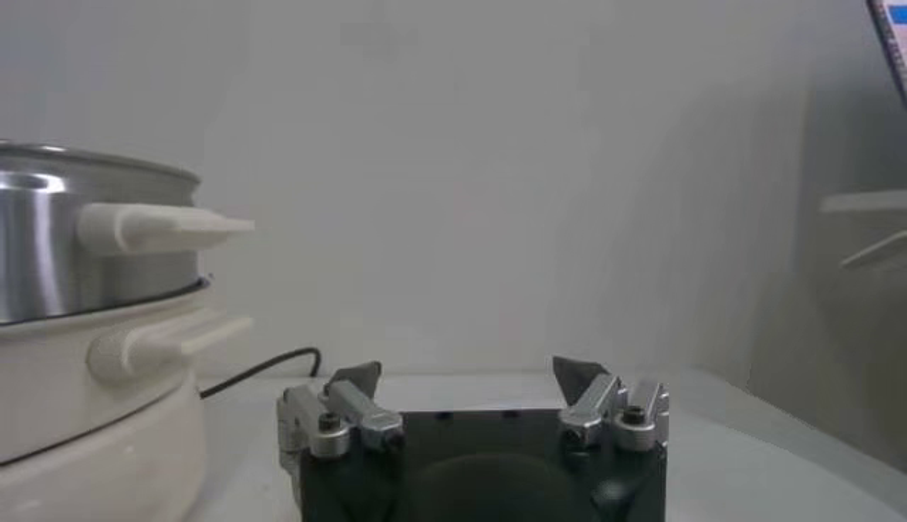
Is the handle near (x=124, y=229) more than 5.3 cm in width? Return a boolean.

false

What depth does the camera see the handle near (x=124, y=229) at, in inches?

8.1 in

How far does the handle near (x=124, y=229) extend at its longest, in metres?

0.088 m

